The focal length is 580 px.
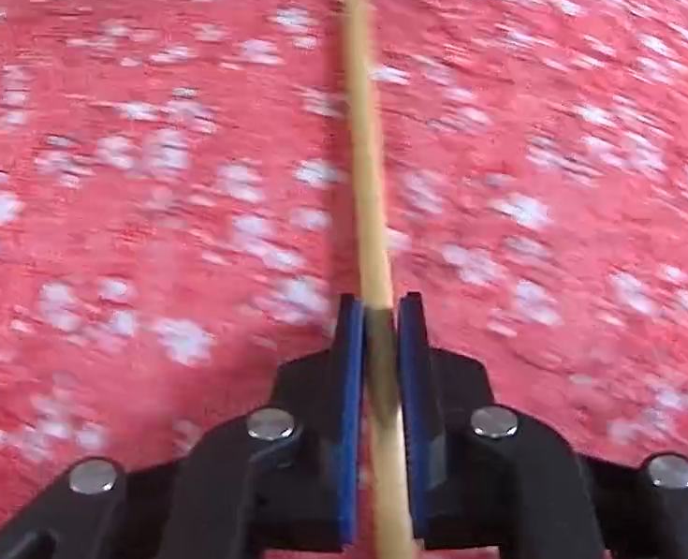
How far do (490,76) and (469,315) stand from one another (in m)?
0.086

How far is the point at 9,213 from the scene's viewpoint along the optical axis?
0.143m

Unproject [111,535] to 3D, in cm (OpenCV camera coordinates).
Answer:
(-2.9, 3.4, 6.4)

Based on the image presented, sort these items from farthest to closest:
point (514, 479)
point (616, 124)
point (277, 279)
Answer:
point (616, 124), point (277, 279), point (514, 479)

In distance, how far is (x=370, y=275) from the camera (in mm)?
136

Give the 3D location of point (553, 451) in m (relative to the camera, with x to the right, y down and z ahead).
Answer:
(0.029, 0.025, 0.075)

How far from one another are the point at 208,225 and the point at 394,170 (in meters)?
0.053

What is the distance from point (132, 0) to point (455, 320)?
163mm

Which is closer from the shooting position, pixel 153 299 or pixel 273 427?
pixel 273 427

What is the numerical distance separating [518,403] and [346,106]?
98 mm

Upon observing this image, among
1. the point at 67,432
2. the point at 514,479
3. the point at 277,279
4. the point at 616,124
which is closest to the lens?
the point at 514,479

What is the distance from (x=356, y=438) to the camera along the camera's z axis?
0.085m

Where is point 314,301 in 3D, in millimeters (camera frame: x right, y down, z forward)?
(-7, 5, 138)

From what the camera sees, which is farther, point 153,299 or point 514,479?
point 153,299

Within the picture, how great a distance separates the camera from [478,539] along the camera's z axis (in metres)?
0.074

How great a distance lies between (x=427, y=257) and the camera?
14.5 cm

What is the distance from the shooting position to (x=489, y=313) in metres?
0.138

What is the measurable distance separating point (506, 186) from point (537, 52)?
0.210 feet

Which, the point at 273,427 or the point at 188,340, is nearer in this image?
the point at 273,427

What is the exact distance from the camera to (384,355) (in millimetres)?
125

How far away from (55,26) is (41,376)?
131 millimetres

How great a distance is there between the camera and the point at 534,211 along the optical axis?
0.152 metres

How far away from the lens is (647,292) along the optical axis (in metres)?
0.142
